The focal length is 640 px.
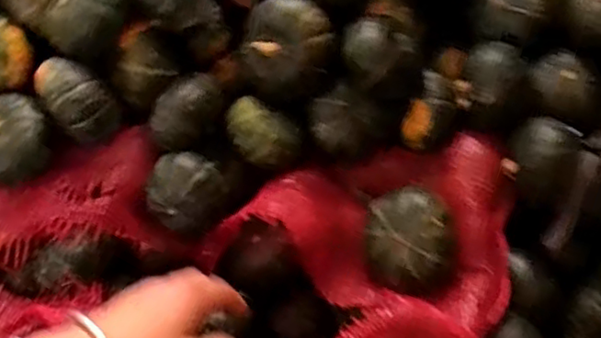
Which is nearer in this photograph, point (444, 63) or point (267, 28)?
point (267, 28)

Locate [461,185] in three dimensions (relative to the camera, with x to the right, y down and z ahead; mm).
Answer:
(170, 18, 671)

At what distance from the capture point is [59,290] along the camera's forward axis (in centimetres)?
64.0

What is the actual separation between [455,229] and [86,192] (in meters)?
0.382

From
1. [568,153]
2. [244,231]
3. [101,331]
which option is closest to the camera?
[101,331]

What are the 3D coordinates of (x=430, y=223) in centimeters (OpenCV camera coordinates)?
(13.1, 5.5, 64.1)

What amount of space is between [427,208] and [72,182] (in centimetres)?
37.6

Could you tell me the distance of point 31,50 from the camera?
70.2 cm

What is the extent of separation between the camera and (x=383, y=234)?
66.1cm

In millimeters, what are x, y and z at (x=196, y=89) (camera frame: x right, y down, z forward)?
(-111, -85, 679)

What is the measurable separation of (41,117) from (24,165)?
5.4 cm

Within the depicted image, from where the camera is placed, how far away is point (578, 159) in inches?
25.32

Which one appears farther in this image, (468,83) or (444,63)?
(444,63)

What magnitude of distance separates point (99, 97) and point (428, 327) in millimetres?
401

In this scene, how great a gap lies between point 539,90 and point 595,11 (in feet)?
0.313

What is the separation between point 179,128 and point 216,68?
0.353 ft

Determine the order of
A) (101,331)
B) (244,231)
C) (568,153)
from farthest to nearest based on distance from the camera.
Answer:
(244,231) → (568,153) → (101,331)

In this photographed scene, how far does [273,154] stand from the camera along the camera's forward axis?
67.4 centimetres

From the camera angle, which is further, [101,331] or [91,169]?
[91,169]

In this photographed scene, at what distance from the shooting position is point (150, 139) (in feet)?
2.298

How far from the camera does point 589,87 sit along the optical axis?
664 millimetres

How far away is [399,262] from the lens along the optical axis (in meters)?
0.656

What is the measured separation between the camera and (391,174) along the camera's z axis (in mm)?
748
